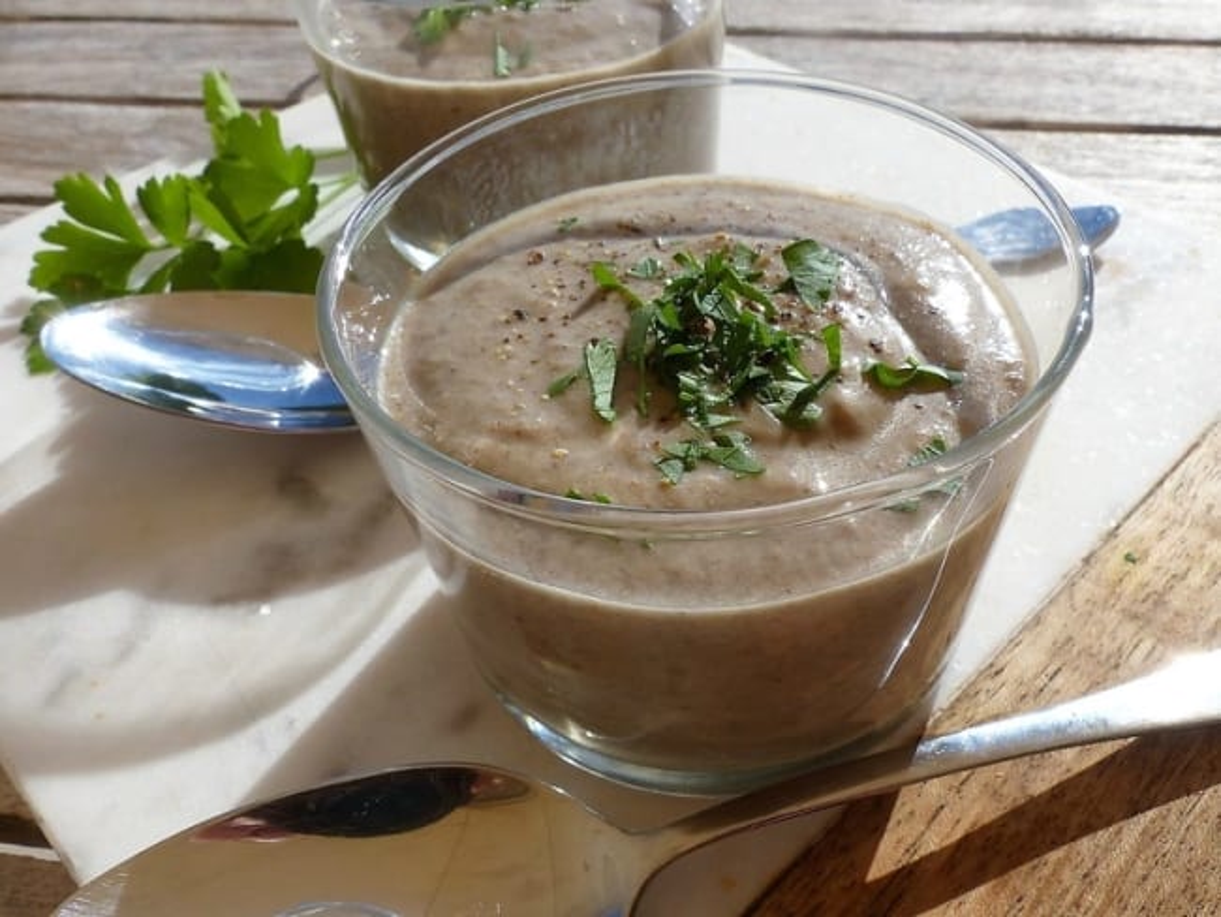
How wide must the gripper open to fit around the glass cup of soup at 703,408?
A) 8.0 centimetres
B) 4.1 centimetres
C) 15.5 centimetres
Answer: A) 8.0 centimetres
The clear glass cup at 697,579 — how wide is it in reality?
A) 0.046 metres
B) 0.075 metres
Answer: B) 0.075 metres
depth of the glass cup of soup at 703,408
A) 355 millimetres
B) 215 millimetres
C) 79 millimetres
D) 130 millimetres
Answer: B) 215 millimetres
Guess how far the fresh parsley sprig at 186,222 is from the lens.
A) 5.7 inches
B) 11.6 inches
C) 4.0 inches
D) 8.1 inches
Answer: B) 11.6 inches
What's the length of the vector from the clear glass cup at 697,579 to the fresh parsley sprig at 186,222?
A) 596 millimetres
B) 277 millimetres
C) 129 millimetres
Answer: C) 129 millimetres
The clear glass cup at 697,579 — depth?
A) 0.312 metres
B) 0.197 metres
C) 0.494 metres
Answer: B) 0.197 metres
